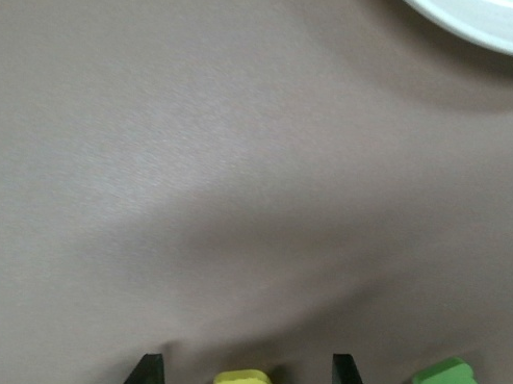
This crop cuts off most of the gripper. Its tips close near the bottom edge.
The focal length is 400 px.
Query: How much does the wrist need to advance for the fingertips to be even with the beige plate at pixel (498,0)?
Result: 1.1 centimetres
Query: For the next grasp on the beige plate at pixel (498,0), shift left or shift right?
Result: Right
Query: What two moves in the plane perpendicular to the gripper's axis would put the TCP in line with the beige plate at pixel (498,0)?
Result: 10.2 centimetres to the right and 15.1 centimetres up
